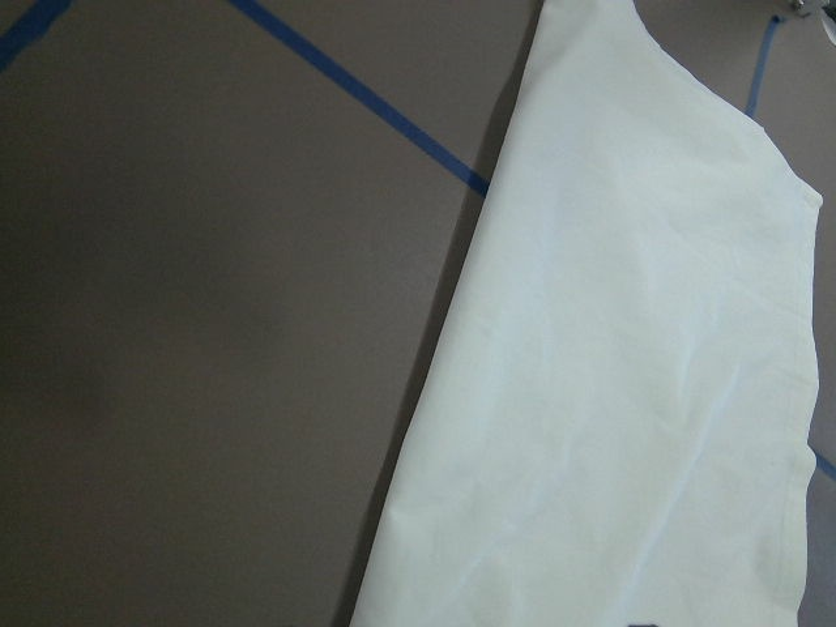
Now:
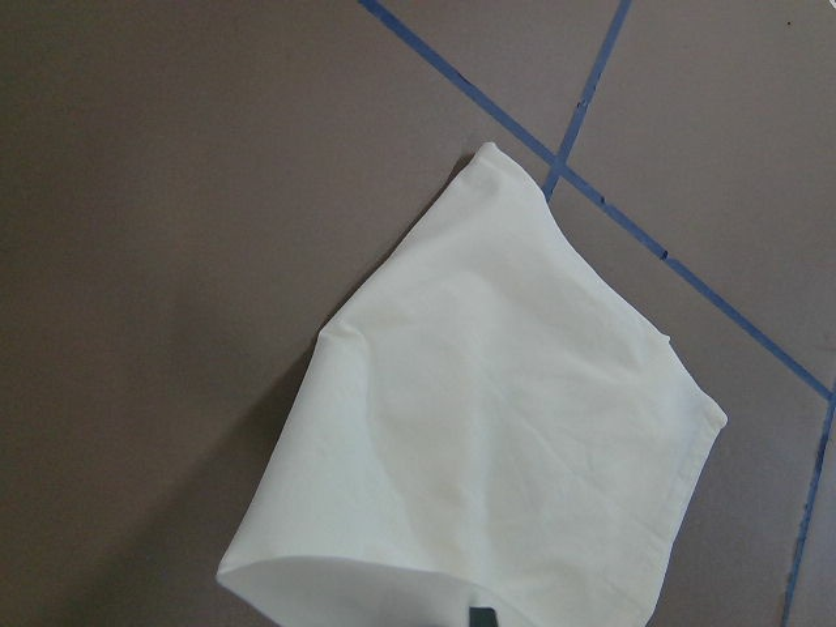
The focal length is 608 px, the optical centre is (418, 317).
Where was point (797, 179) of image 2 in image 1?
out of view
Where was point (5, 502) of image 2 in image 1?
out of view
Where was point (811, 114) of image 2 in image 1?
out of view
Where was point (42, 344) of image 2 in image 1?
out of view
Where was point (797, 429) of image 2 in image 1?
out of view
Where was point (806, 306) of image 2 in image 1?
out of view
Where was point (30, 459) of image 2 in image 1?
out of view
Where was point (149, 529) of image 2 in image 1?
out of view
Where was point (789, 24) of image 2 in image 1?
out of view
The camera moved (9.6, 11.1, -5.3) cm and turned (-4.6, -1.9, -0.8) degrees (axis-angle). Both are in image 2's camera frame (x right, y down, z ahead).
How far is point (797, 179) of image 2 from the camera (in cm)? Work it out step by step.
Same point in image 1: out of view, so can't triangulate
Depth: about 60.4 cm
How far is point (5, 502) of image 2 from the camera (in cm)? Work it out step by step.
Same point in image 1: out of view, so can't triangulate
Depth: about 28.1 cm
